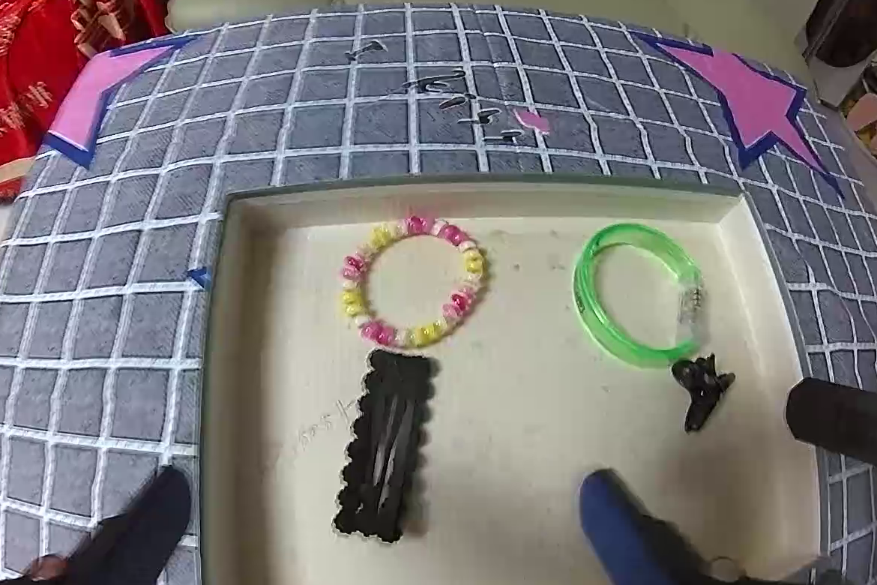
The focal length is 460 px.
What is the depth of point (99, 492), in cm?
19.1
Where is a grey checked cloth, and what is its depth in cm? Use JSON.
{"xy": [81, 394], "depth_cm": 20.9}
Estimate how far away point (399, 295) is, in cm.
21.8
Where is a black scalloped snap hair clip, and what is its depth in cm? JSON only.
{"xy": [398, 387], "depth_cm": 19.8}
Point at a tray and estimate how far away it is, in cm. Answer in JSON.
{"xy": [493, 577], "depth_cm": 17.3}
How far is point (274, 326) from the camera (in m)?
0.21
